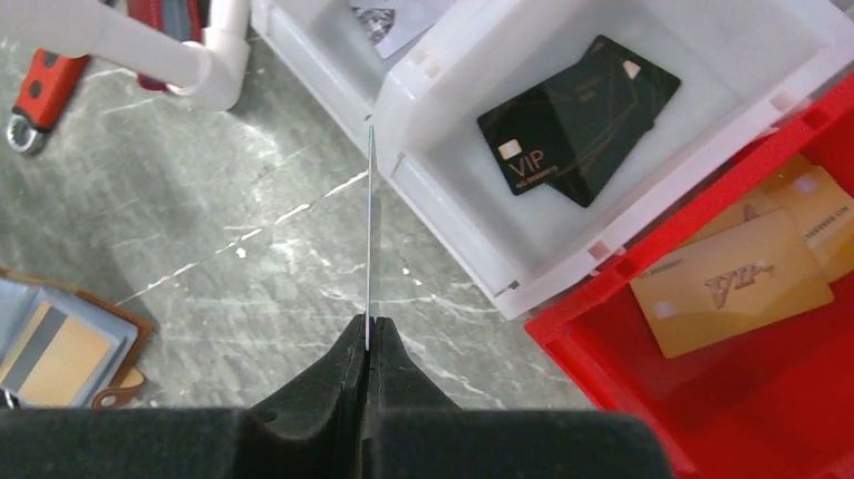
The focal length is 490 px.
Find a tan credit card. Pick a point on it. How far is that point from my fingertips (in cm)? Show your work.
Where the fingertips would meet: pixel (372, 325), depth ≈ 14.9 cm
Tan credit card: pixel (738, 281), depth ≈ 25.8 cm
Ahead = object depth - fingertip depth = 25.8 - 14.9 = 10.9 cm
Right of the fingertips ≈ 19.3 cm
Down from the fingertips ≈ -1.0 cm
Total distance = sqrt(ahead^2 + right^2 + down^2) = sqrt(10.9^2 + 19.3^2 + (-1.0)^2) = 22.2 cm
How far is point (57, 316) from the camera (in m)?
0.337
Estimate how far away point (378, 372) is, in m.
0.097
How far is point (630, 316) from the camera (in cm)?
27.5
